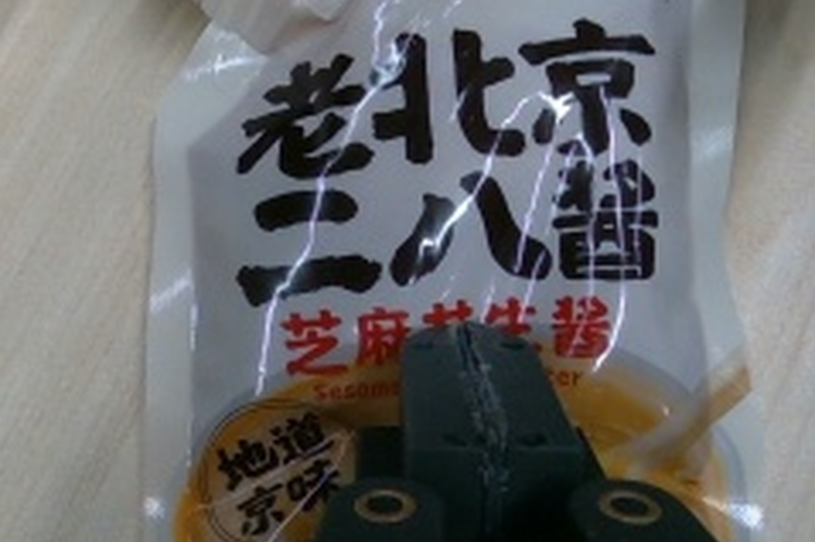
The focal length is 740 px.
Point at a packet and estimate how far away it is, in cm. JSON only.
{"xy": [448, 165], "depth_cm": 9.7}
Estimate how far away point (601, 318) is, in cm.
9.4
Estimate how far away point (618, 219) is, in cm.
9.8
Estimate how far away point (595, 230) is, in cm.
9.8
